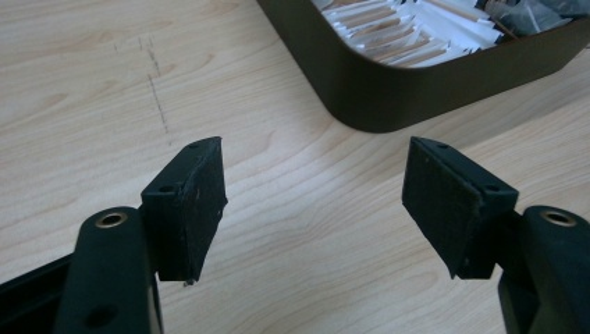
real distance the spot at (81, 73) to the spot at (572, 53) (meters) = 0.400
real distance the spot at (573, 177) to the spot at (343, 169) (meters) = 0.168
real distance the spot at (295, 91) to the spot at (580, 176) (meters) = 0.219
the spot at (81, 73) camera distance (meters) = 0.241
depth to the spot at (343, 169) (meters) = 0.210
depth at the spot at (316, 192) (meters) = 0.200
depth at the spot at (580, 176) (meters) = 0.217
